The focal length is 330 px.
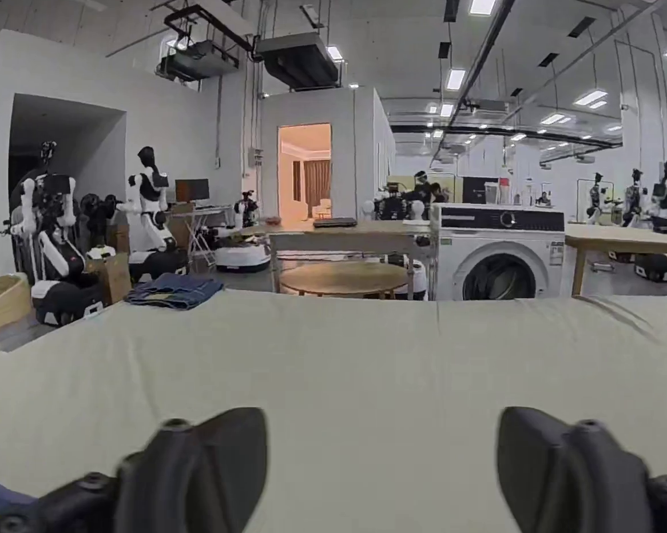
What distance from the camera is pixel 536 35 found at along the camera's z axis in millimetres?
5597

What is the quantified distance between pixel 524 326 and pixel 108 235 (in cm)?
497.3

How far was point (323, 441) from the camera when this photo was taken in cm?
38.1

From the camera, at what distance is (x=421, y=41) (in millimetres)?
6923

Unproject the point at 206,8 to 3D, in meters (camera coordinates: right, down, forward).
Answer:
(-1.689, -3.144, 3.040)

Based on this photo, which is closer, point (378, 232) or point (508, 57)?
point (378, 232)

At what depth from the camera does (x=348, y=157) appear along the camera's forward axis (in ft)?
20.048

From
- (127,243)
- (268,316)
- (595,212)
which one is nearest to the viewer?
(268,316)

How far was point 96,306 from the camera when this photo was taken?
2265 mm

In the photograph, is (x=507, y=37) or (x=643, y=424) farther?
(x=507, y=37)

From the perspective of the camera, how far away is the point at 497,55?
6.942 m

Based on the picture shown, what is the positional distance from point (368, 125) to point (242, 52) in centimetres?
292.0

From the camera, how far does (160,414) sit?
41.7 cm

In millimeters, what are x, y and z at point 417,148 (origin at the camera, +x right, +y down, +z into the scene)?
(2031, -2946, 7568)

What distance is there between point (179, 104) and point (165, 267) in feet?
11.222

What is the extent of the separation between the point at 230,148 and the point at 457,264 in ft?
18.285

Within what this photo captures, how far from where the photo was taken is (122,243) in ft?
13.516

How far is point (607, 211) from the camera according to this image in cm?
479.3

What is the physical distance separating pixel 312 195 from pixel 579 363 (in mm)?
6714

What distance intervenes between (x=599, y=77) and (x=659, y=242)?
7.547 m

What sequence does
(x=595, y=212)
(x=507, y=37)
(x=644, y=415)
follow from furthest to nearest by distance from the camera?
1. (x=507, y=37)
2. (x=595, y=212)
3. (x=644, y=415)

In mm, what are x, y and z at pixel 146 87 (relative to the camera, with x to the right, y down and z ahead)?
(-3076, -2799, 4188)
